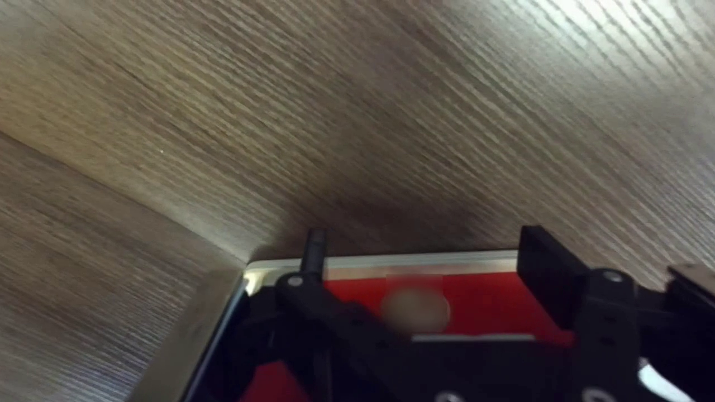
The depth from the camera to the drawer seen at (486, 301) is 17.8 cm.
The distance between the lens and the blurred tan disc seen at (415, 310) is 17.5 cm.
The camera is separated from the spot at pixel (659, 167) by 18.3 cm.
